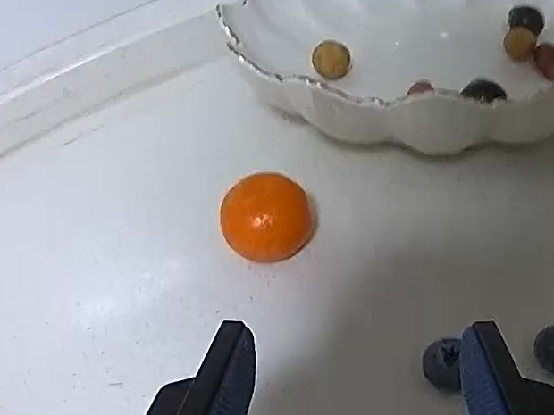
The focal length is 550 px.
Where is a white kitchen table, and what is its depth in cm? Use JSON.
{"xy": [23, 330], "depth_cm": 25.1}
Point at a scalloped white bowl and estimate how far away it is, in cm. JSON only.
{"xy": [443, 125], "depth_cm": 25.2}
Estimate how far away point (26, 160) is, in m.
0.37
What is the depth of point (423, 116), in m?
0.25
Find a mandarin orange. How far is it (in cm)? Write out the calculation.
Position in the image: (267, 216)
Edge pixels: (219, 218), (316, 218)
Span in pixels = 316 - 219 = 97 px
True span ≈ 4.7 cm
Distance from the camera = focal length · true span / span in pixels = 550 · 4.7 / 97 = 26.6 cm
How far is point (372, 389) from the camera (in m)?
0.21
